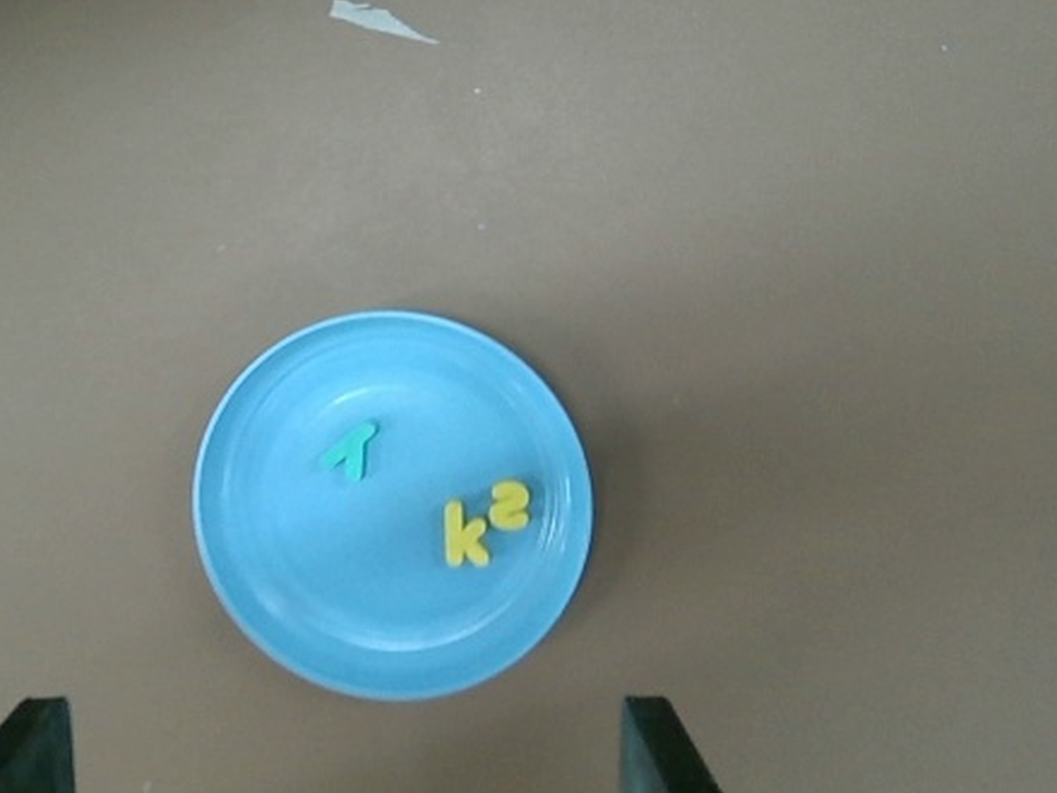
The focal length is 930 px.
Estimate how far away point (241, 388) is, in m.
0.458
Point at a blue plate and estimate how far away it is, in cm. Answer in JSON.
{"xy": [318, 517], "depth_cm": 48.2}
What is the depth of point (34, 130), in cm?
47.4
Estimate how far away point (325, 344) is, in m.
0.463
